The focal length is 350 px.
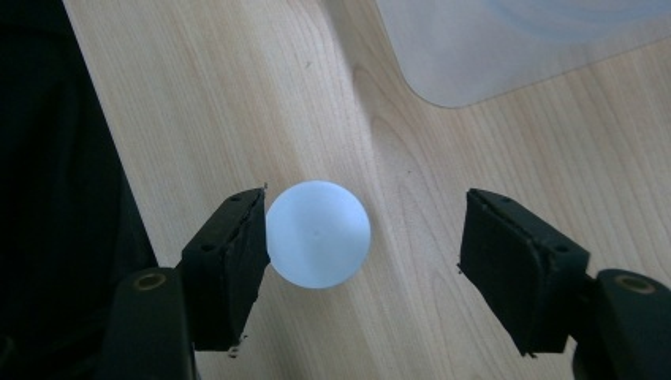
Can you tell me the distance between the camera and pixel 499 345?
0.595 ft

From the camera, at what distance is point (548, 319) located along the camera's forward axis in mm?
69

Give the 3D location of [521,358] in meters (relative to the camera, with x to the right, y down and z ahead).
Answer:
(0.099, 0.090, 0.182)

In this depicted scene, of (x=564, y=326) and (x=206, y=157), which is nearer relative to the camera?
(x=564, y=326)

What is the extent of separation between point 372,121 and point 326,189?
6.7cm

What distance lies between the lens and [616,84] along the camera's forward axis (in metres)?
0.188

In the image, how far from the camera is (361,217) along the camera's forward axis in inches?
5.17

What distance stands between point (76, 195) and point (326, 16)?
0.684ft

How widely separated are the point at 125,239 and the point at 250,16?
198 millimetres

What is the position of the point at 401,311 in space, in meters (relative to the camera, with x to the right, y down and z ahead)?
(0.035, 0.064, 0.180)

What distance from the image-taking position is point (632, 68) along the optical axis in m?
0.189

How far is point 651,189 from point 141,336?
245mm

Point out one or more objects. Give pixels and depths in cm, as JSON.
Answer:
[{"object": "small round white-capped container", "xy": [317, 233], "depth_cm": 12.9}]

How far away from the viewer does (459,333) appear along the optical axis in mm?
181

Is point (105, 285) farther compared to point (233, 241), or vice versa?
point (105, 285)

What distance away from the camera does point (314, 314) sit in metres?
0.179

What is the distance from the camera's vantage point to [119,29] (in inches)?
7.12
